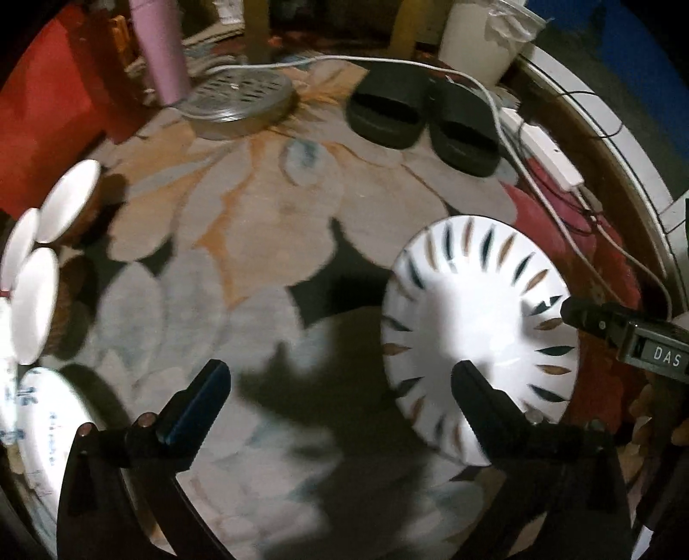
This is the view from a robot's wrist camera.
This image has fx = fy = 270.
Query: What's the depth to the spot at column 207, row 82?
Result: In this image, the depth of the spot at column 207, row 82 is roughly 9.4 inches.
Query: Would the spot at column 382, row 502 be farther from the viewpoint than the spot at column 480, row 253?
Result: no
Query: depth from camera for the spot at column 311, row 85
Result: From the viewpoint of this photo, the spot at column 311, row 85 is 11.8 inches away.
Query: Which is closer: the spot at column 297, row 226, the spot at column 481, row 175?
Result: For the spot at column 297, row 226 versus the spot at column 481, row 175, closer to the camera is the spot at column 297, row 226.
